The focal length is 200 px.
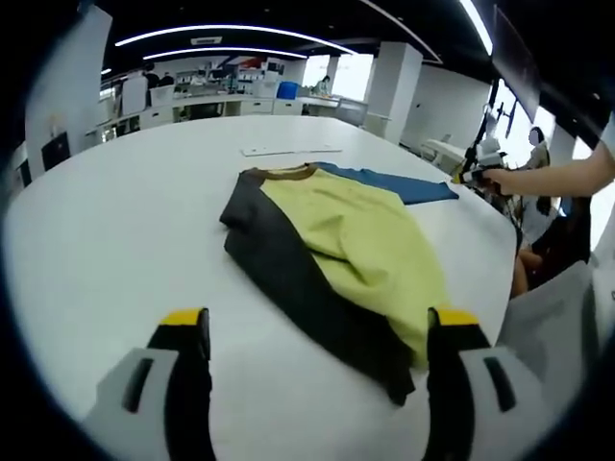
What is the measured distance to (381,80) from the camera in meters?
3.535

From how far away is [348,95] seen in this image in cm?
518.4

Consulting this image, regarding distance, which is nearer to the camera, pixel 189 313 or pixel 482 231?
pixel 189 313

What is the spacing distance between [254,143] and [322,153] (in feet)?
0.648

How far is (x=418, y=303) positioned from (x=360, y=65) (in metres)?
6.690

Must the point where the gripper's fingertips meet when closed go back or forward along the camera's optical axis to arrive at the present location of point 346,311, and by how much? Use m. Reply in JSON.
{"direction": "forward", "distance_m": 0.042}

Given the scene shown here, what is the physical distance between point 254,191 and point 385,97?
460.3cm

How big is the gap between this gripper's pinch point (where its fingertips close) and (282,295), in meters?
0.060

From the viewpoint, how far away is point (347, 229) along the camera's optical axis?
0.849 feet

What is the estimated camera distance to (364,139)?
819 millimetres

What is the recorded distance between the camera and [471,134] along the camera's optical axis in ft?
11.216

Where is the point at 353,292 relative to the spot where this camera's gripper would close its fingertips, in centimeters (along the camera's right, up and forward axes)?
(3.7, -1.1, 5.3)

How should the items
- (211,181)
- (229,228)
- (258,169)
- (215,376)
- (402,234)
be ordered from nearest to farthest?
1. (215,376)
2. (229,228)
3. (402,234)
4. (211,181)
5. (258,169)

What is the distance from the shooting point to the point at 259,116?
0.897 metres

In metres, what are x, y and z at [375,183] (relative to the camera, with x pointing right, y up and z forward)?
(0.131, 0.093, 0.433)

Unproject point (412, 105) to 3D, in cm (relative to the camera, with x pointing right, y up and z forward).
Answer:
(262.1, 327.2, 434.6)

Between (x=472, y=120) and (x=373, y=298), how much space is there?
5.452 meters

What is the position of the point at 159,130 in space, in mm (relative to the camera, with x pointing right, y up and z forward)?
(-690, 419, 615)

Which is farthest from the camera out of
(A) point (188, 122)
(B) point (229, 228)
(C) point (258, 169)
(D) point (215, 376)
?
(A) point (188, 122)

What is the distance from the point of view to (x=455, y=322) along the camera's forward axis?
7.8 centimetres

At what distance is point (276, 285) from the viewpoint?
181 mm

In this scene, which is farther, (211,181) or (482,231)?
(482,231)

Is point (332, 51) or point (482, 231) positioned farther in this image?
point (332, 51)

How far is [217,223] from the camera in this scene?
0.247 meters

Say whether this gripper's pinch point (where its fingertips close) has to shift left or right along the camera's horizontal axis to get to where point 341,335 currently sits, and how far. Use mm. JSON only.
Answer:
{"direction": "right", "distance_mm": 24}

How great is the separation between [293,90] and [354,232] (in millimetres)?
2696

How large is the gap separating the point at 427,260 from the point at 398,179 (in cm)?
34.5
